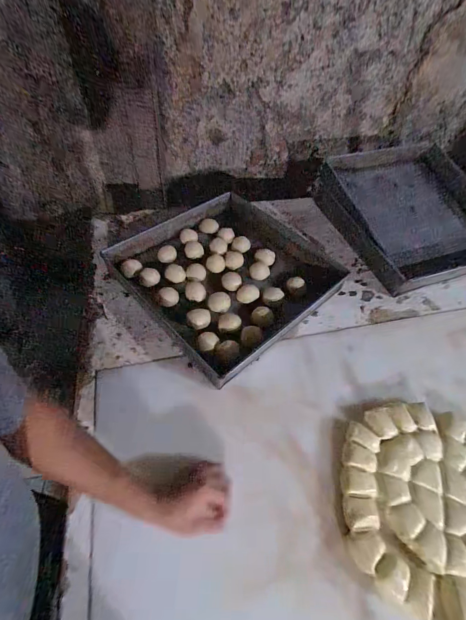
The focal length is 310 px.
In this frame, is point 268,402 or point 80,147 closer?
point 268,402

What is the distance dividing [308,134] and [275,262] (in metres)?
0.652

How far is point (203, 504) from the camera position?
421 millimetres

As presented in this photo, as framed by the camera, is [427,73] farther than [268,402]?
Yes

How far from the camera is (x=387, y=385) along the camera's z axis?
2.017ft

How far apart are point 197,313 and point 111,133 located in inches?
32.03

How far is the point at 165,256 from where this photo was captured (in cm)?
74.8

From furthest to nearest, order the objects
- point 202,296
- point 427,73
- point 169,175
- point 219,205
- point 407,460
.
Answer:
point 169,175
point 427,73
point 219,205
point 202,296
point 407,460

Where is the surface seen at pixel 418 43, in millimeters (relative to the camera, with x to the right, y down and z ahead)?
(522, -749, 875)

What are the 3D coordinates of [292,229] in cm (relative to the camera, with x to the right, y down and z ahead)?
(16.1, -21.9, 84.6)

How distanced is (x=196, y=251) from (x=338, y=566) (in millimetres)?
669

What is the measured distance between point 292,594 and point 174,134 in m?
1.256

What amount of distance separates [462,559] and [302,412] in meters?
0.282

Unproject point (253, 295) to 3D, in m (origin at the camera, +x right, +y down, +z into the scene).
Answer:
(0.045, -0.033, 0.695)

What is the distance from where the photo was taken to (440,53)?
867 mm

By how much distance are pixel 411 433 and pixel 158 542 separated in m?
0.439

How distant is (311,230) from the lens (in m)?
0.867

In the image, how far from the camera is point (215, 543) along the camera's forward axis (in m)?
0.454

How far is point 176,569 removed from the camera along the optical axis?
1.420ft

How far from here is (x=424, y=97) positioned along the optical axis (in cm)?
95.4

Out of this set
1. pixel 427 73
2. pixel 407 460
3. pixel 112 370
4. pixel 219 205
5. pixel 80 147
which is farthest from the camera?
pixel 80 147

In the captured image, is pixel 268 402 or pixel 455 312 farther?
pixel 455 312

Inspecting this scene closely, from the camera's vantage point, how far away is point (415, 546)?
0.437 metres
